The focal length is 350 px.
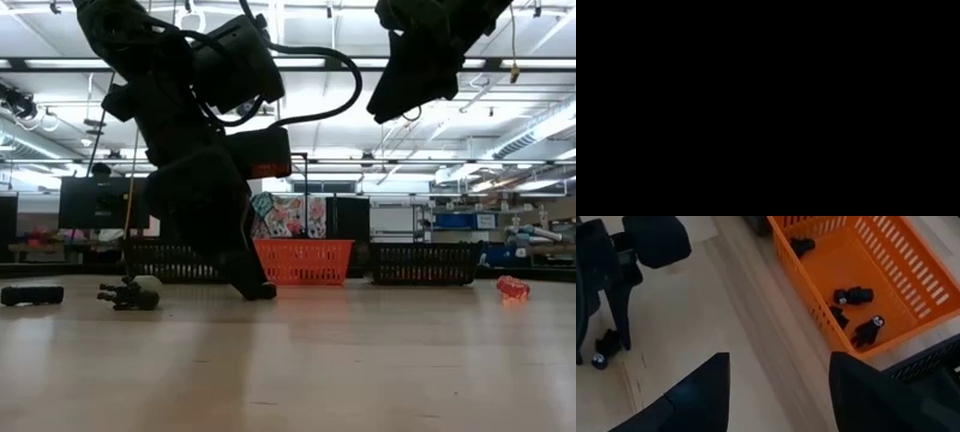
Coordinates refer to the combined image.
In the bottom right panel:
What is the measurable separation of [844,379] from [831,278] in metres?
0.265

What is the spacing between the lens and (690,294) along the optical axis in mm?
329

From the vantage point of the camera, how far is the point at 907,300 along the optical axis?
0.339 meters

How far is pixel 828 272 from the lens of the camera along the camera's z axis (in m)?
0.352

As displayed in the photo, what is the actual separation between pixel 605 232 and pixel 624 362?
0.134 metres

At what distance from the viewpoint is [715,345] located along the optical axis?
1.020ft

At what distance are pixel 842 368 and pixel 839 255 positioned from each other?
28.2 cm

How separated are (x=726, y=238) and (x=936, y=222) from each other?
235 mm

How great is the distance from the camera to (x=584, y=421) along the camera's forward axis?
27.4cm

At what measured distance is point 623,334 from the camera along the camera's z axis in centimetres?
27.9

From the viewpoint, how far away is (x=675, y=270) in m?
0.338

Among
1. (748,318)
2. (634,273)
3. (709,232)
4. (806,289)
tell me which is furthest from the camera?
(709,232)

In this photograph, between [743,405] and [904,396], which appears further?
[743,405]

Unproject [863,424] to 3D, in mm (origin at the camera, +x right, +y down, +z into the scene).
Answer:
(22, 24, 84)

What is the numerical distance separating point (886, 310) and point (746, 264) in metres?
0.142

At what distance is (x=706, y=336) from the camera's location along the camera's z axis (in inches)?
12.33

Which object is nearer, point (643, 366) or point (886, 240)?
point (643, 366)

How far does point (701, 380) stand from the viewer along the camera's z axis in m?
0.083

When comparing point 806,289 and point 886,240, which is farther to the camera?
point 886,240

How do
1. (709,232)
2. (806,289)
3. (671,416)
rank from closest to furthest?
(671,416), (806,289), (709,232)

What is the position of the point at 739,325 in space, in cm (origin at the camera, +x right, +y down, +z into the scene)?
(-2.6, 0.1, 32.1)

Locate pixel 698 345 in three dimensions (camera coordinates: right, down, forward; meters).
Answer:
(-0.062, 0.019, 0.309)

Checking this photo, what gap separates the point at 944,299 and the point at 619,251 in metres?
0.264
